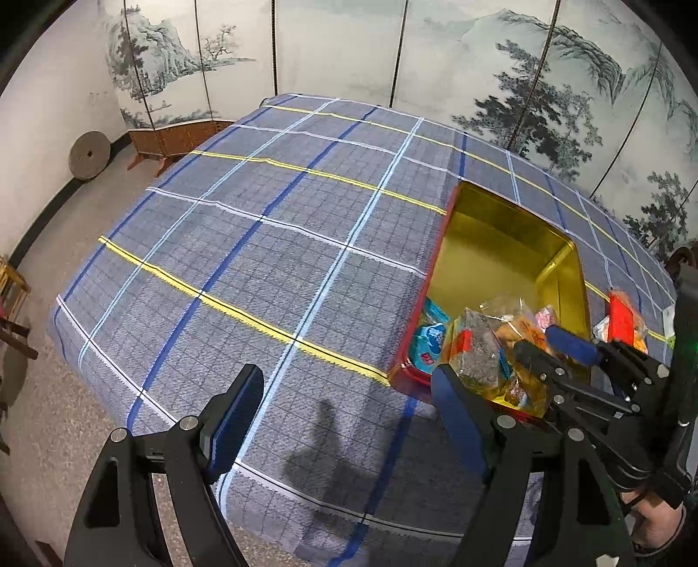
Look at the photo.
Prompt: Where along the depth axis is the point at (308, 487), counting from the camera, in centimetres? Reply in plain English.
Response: Along the camera's viewing axis, the point at (308, 487) is 15.1 cm out.

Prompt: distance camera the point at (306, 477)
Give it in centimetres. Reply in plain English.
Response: In camera coordinates, the point at (306, 477) has a depth of 15.5 cm.

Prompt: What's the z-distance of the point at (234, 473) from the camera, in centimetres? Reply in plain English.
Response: From where the picture was taken, the point at (234, 473) is about 15.0 cm away.

